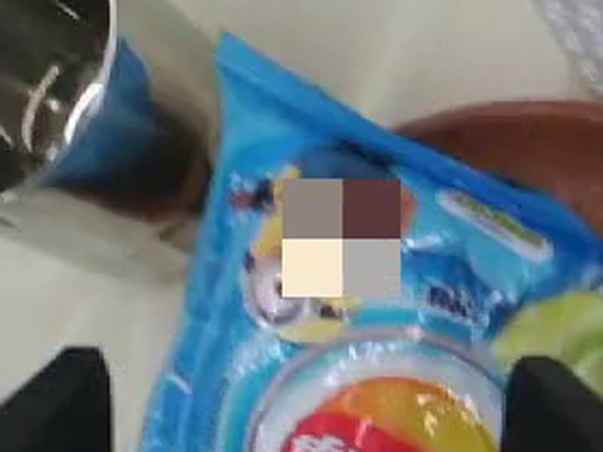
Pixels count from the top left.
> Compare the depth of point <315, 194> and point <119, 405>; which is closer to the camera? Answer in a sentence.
Point <315, 194> is nearer the lens.
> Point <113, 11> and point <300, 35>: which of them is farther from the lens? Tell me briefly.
Probably point <300, 35>.
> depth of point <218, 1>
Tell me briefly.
Estimated at 29.5 cm.
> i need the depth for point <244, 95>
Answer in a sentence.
The depth is 20.7 cm.
